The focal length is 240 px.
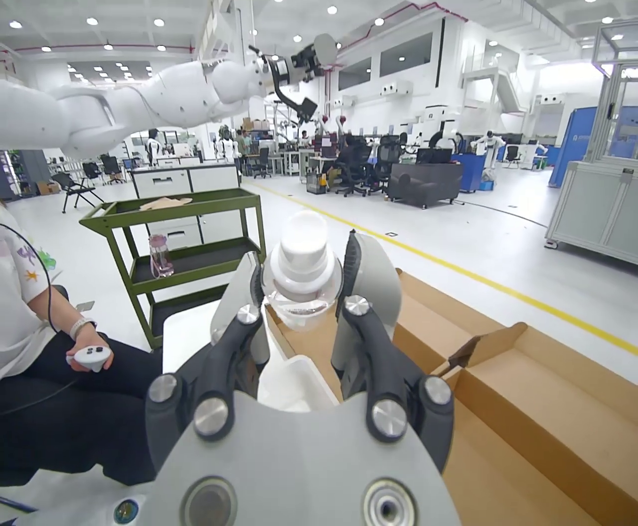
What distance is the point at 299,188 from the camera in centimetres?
512.6

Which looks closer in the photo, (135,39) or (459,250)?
(459,250)

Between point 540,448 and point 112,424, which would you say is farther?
point 112,424

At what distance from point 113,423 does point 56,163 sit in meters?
6.97

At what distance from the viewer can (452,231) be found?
2.63 metres

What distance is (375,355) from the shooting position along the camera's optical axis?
0.07 m

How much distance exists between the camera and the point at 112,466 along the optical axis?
453mm

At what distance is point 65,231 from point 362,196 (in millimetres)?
4555

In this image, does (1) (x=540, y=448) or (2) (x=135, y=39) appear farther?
(2) (x=135, y=39)

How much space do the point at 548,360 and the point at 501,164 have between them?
7079 mm

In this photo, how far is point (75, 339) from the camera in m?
0.52

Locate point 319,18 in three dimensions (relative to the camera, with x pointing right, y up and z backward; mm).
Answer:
(234, 5070, -4893)

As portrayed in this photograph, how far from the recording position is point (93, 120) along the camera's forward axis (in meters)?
0.40

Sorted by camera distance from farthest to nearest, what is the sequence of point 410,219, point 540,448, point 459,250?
point 410,219 → point 459,250 → point 540,448

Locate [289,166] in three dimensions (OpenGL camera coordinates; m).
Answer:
(-0.540, 2.300, -6.378)

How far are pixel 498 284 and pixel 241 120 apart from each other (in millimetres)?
6605

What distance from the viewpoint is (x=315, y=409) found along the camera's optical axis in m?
0.38

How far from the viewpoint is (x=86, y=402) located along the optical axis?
48.4 centimetres

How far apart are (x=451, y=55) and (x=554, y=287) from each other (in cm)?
532.8

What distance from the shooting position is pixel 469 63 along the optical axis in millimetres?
4514

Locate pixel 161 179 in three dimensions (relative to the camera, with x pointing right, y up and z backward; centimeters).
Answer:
(-105.4, 52.4, -168.3)

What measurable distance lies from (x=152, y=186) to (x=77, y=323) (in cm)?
143.3

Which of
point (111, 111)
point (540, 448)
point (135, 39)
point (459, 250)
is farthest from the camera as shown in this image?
point (135, 39)
